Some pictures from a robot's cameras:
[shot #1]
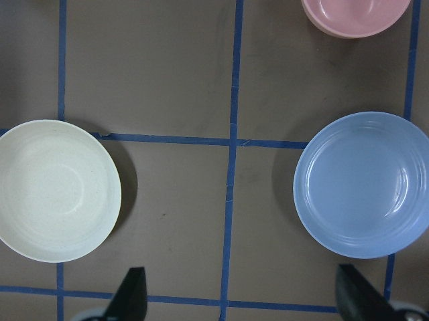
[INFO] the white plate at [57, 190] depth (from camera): 45cm
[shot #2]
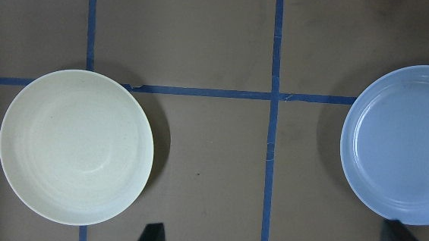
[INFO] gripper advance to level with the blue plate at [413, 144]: 30cm
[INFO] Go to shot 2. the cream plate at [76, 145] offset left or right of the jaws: left 24cm
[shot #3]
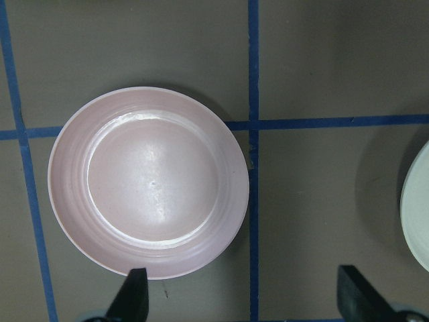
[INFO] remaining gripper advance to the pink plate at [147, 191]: 18cm
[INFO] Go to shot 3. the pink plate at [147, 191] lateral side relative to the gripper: left
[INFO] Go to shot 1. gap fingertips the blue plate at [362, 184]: 34cm
